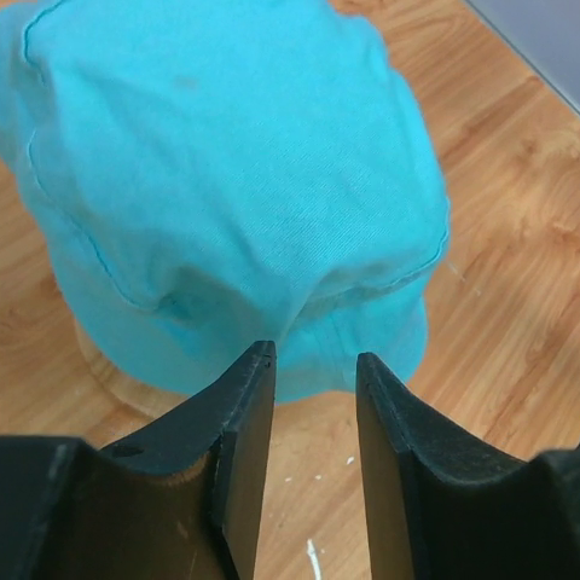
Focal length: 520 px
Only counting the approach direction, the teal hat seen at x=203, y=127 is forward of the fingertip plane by 0.050 metres.
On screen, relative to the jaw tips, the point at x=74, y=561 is lower.
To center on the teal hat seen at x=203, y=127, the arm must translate left.
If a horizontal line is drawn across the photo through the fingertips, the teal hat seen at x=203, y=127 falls above it.
